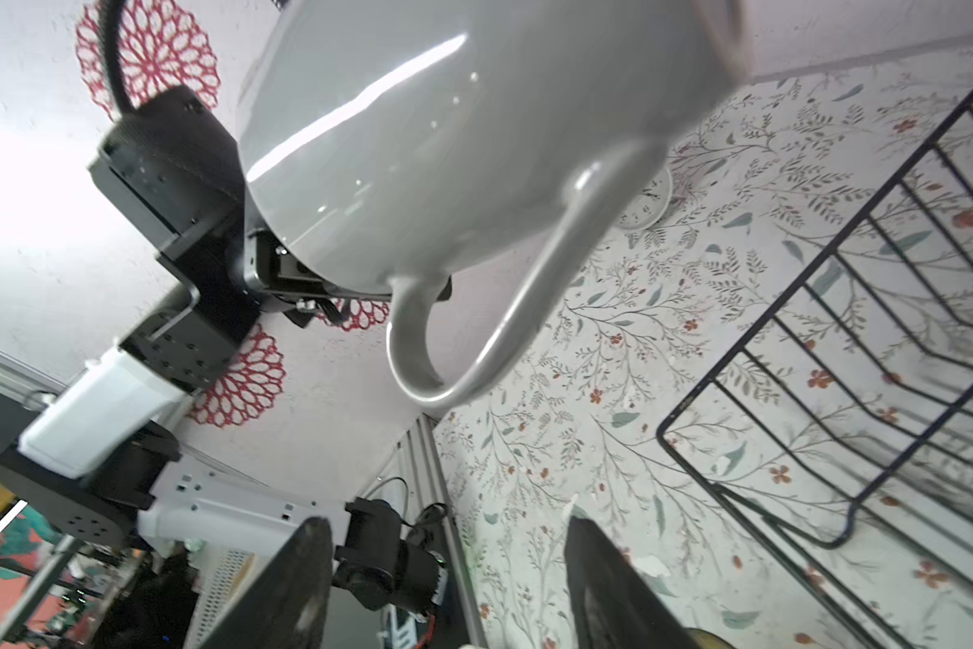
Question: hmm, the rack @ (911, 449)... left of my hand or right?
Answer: Right

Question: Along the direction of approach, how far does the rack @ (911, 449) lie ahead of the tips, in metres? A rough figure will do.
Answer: About 0.13 m

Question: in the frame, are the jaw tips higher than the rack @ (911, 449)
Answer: No

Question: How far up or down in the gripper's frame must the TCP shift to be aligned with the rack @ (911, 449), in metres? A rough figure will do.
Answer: Down 0.09 m

